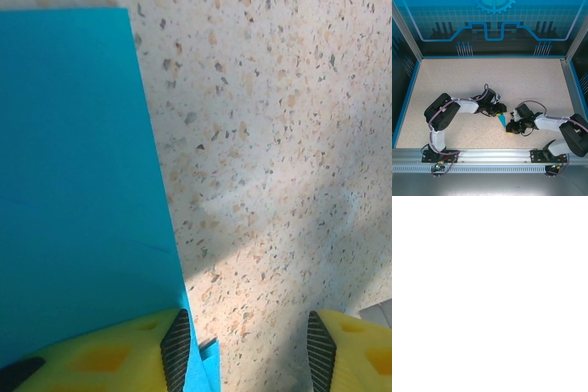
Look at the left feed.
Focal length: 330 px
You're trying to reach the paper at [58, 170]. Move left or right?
Left

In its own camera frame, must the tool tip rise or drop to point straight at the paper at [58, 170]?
Up

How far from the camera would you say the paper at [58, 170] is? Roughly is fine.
6 cm

